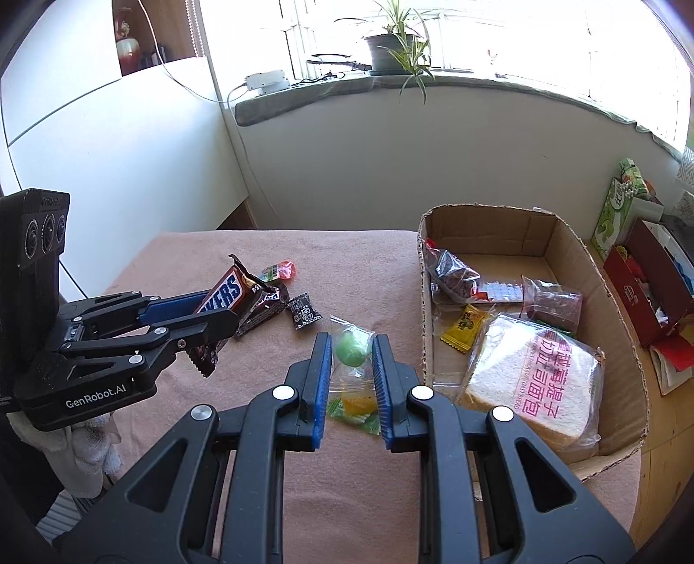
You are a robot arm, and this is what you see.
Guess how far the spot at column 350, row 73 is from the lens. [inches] 33.8 inches, roughly.
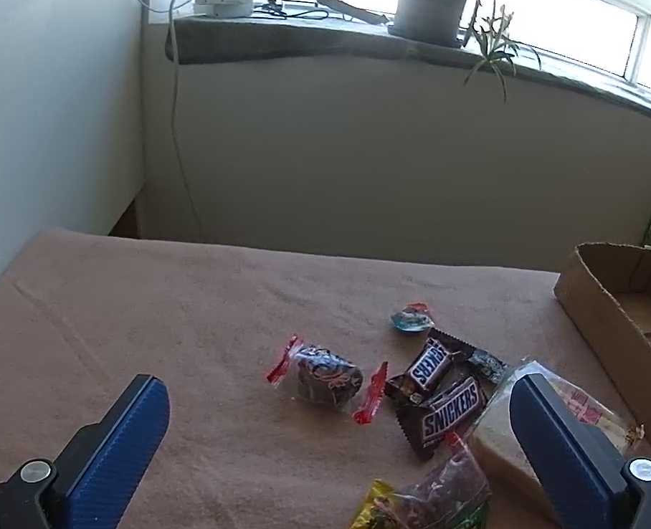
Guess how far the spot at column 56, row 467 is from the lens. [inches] 2.7 inches, roughly.
